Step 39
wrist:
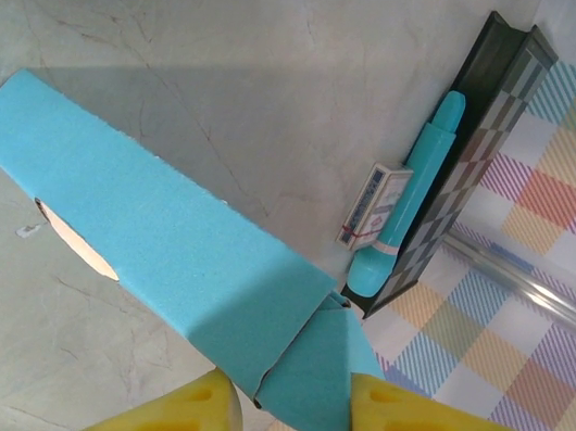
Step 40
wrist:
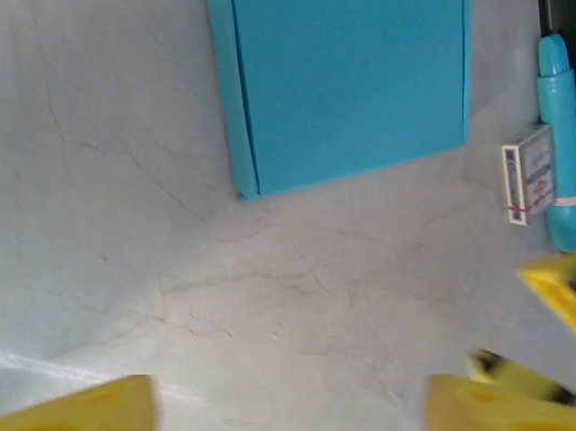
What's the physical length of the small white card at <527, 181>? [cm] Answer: 9.0 centimeters
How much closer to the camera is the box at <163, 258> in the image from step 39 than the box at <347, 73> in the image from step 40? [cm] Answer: 17.9 centimeters
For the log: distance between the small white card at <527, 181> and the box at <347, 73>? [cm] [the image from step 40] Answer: 26.2 centimeters
